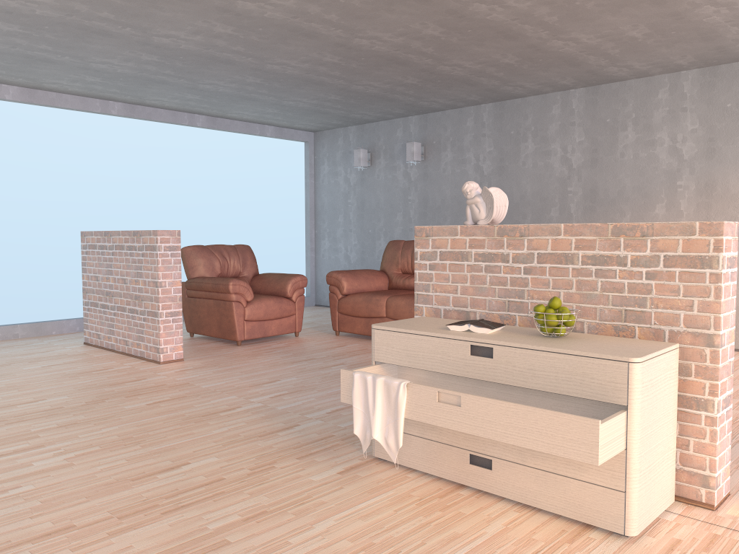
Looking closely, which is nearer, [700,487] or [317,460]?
[700,487]

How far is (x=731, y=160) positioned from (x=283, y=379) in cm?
421

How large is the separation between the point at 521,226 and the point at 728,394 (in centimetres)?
104

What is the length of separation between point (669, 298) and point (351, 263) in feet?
21.1

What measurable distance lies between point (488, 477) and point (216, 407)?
1.90 metres

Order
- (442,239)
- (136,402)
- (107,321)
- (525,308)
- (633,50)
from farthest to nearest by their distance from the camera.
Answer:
(107,321) → (633,50) → (136,402) → (442,239) → (525,308)

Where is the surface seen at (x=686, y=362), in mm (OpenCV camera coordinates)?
(1182, 319, 2384)

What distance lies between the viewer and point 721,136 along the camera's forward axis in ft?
18.2

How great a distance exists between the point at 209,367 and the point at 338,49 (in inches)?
105

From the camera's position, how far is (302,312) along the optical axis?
640 cm

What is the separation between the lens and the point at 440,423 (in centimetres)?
234

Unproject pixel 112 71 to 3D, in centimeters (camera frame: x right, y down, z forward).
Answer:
(-228, -182, 566)

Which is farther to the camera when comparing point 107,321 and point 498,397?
point 107,321

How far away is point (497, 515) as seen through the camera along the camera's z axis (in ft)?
7.57

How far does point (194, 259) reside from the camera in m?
6.28

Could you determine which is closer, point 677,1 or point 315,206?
point 677,1

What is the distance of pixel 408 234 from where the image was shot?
7.98 metres

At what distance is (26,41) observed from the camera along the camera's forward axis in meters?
4.80

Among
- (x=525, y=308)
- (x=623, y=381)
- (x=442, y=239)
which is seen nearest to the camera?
(x=623, y=381)

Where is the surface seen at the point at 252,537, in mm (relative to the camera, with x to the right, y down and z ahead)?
(-394, 873, 2148)

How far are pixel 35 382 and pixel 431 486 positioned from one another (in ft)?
10.4

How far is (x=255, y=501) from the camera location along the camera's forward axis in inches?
95.8

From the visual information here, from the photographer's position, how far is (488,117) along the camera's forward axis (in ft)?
23.3
